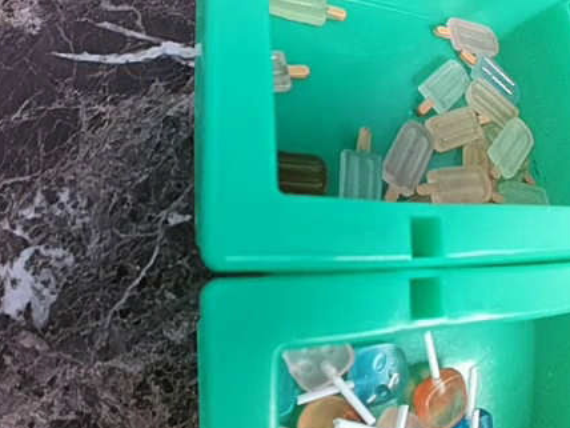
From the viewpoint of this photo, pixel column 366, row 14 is 171 mm away.
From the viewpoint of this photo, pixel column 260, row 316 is 62 mm away.
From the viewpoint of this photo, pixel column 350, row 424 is 130 mm away.
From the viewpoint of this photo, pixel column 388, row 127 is 167 mm away.
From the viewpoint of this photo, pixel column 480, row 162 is 173 mm away.
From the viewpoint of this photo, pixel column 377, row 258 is 68 mm away.
